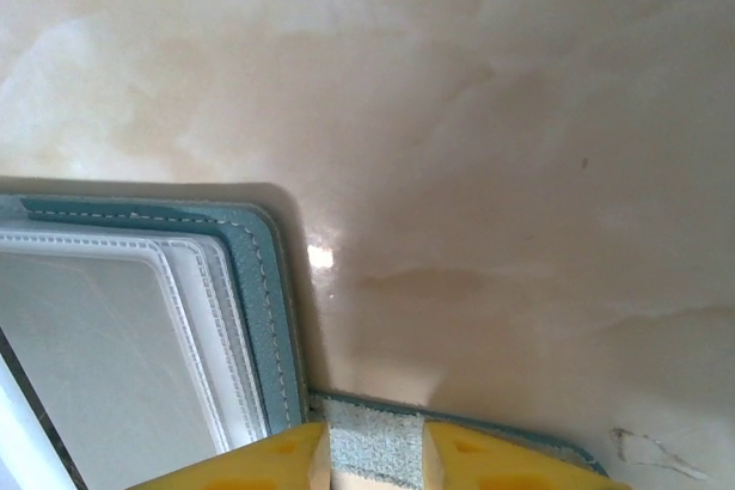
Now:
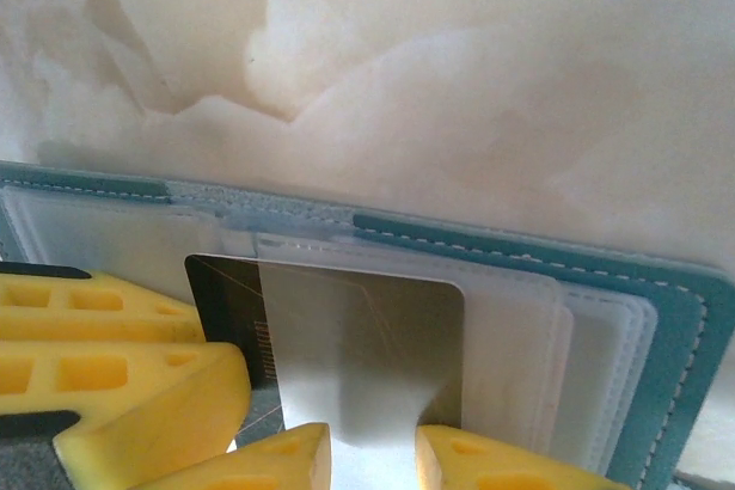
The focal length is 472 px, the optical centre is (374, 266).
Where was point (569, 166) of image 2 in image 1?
[187, 127]
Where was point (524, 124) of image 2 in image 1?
[145, 95]
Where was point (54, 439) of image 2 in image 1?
out of view
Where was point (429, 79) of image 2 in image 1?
[71, 64]
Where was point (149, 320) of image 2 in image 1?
out of view
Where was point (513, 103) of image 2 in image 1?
[132, 78]
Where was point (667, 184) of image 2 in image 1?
[252, 133]
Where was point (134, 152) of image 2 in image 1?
out of view
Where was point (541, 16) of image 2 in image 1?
[123, 3]
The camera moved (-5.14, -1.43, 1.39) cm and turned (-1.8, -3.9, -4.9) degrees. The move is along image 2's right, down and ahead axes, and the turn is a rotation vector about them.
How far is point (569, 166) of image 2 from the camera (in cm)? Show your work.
In image 1: (187, 127)
Lens distortion: small
With the camera's turn undone = (187, 127) rotated by (1.8, 3.9, 4.9) degrees = (234, 100)
Shift in x = 234 - 569 = -335 px
Pixels from centre = 234 - 374 = -140 px
Depth = (focal length * move right - pixels from centre * move ahead) / shift = (472 * (-5.14) - (-140) * 1.39) / (-335) = (-2426.08 - (-194.6)) / (-335) = -2231.48 / (-335) = 6.7 cm
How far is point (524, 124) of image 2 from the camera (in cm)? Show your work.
In image 1: (145, 95)
Lens distortion: small
With the camera's turn undone = (145, 95) rotated by (1.8, 3.9, 4.9) degrees = (197, 66)
Shift in x = 197 - 524 = -327 px
Pixels from centre = 197 - 374 = -177 px
Depth = (focal length * move right - pixels from centre * move ahead) / shift = (472 * (-5.14) - (-177) * 1.39) / (-327) = (-2426.08 - (-246.03)) / (-327) = -2180.05 / (-327) = 6.7 cm
